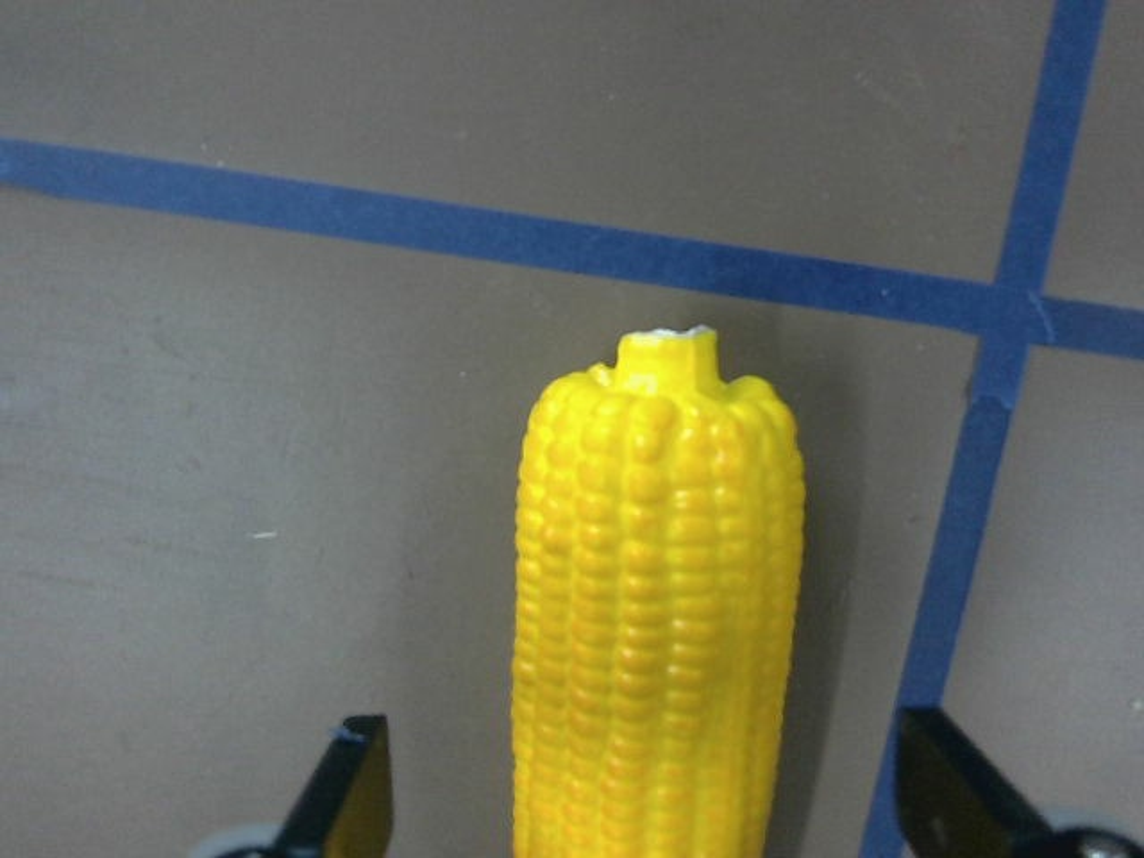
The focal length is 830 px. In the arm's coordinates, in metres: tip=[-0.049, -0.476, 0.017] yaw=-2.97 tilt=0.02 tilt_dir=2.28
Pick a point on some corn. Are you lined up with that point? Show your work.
Corn: at (662, 490)
Spot straight below the gripper: (637, 730)
Error right in the picture: about 0.003 m
Error up in the picture: about 0.051 m
Picture right, in the arm's axes = (cos(yaw), sin(yaw)) = (cos(-2.97), sin(-2.97)) = (-0.985, -0.171)
Picture up, in the arm's axes = (-sin(yaw), cos(yaw)) = (0.171, -0.985)
Move = error right * picture right + error up * picture up = 0.003 * (-0.985, -0.171) + 0.051 * (0.171, -0.985) = (0.006, -0.051) m
New position = tip + move = (-0.049, -0.476) + (0.006, -0.051) = (-0.043, -0.527) m
Distance to move = sqrt(0.006^2 + (-0.051)^2) = 0.051 m
Lined up (within 0.02 m)? 0.051 >= 0.02, so no
